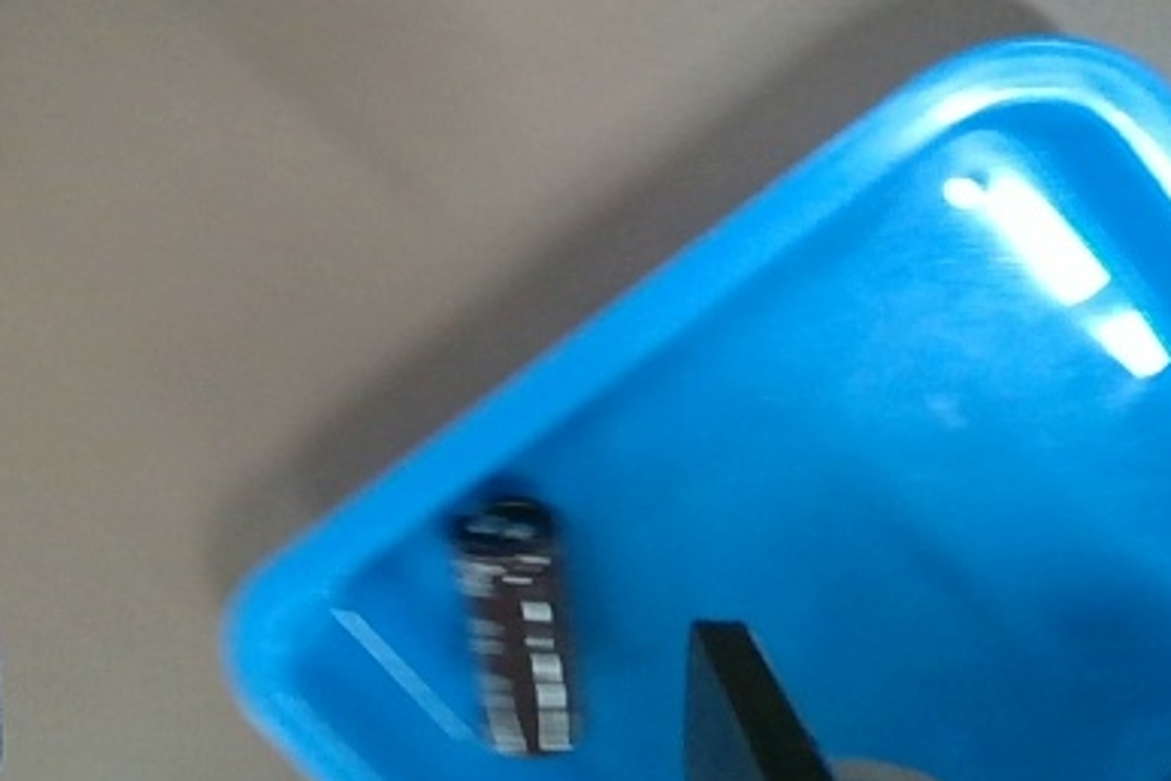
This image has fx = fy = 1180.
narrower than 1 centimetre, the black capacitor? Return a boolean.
false
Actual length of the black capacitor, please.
6.7 centimetres
